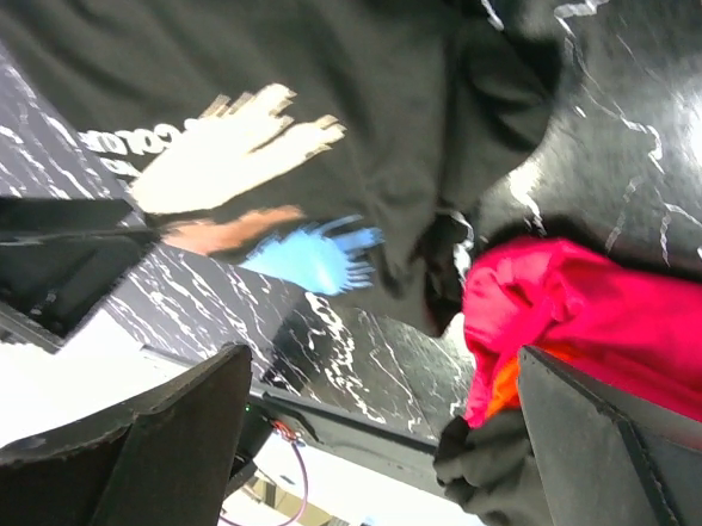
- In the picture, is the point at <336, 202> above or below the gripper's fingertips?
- above
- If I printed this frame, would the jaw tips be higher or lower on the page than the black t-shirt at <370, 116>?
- lower
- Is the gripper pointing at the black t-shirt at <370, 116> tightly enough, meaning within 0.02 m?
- no
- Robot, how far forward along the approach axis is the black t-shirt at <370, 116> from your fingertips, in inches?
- about 3.2 in
